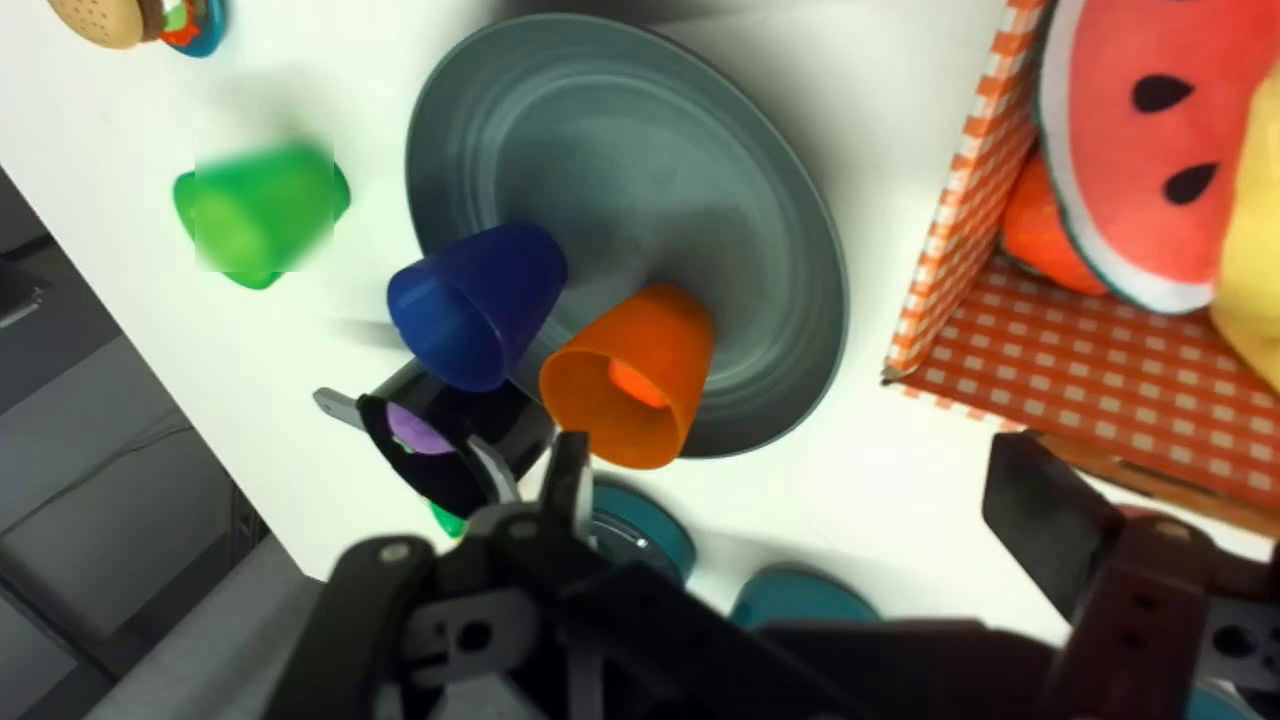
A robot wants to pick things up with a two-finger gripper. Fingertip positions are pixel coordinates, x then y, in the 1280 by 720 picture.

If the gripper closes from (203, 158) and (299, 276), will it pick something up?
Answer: Yes

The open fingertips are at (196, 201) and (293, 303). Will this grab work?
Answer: No

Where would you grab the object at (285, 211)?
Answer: [[213, 148], [305, 272]]

